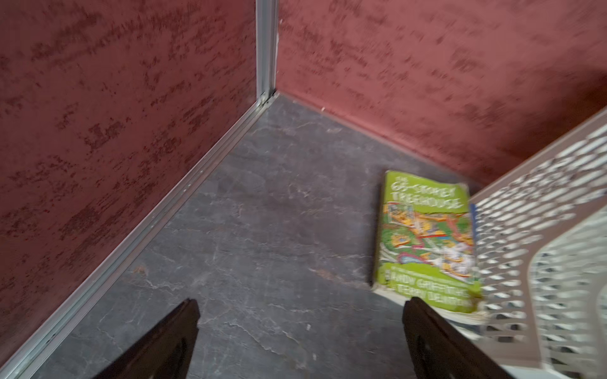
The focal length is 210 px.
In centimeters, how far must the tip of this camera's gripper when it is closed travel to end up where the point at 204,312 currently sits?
22.0

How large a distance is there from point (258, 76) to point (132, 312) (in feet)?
1.502

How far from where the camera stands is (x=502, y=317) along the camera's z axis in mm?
263

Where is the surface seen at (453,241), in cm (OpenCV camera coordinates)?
(22.3, 7.3, 31.2)

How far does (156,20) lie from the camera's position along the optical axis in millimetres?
240

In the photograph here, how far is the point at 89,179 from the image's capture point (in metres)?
0.243

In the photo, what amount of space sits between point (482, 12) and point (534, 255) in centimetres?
31.5

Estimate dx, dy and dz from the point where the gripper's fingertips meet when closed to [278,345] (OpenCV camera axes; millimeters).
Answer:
(-27, 125, 158)

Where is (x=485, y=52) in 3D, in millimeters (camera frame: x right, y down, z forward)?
(284, -197, 328)

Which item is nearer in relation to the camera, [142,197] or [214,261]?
[214,261]

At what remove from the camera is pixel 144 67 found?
0.248m

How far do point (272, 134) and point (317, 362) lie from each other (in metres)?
0.350

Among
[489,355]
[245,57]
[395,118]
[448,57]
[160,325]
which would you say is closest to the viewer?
[160,325]

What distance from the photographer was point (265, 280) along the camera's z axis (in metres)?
0.287

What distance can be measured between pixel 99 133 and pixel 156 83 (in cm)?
8.7

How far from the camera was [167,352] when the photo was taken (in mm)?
74

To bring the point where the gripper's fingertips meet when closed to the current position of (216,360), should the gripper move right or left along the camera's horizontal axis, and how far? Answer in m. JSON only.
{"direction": "left", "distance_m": 0.094}

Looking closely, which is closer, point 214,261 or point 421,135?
point 214,261

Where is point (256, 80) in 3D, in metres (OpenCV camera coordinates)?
(-0.106, -0.238, 0.502)

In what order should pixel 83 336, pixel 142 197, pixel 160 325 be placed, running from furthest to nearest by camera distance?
1. pixel 142 197
2. pixel 83 336
3. pixel 160 325

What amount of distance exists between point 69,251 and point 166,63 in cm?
24.5

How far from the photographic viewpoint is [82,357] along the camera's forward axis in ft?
0.724

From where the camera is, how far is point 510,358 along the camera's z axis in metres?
0.236

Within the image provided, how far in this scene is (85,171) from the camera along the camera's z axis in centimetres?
23.5

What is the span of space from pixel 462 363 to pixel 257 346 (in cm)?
24.6

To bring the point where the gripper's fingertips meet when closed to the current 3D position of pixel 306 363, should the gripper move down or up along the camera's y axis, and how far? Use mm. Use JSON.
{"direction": "down", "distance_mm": 141}

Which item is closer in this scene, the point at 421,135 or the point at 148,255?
the point at 148,255
